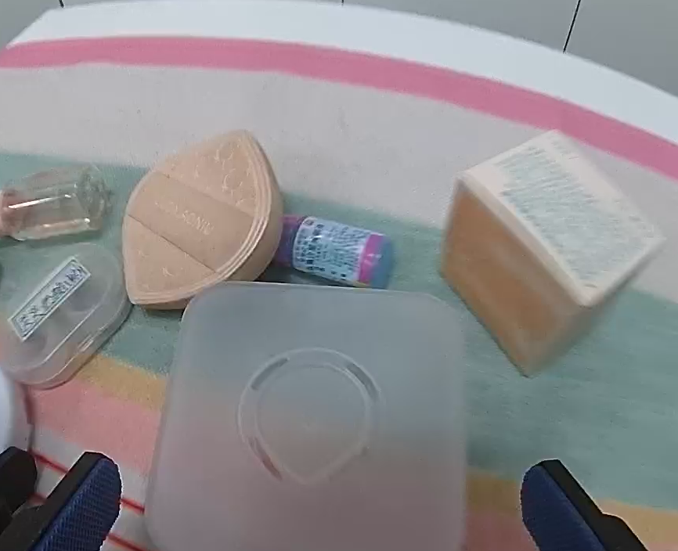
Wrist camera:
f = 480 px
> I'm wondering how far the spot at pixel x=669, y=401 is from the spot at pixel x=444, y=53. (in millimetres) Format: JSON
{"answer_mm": 211}
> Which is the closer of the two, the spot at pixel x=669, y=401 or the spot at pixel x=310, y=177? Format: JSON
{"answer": "spot at pixel x=669, y=401"}
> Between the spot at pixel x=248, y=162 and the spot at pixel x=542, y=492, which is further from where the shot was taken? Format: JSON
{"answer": "spot at pixel x=248, y=162"}
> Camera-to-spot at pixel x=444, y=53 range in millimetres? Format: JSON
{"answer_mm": 250}
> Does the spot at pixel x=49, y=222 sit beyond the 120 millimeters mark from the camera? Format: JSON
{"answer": true}
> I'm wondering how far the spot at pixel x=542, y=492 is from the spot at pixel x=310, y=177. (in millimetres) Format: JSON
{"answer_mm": 146}
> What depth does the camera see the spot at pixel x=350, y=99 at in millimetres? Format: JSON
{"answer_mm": 223}
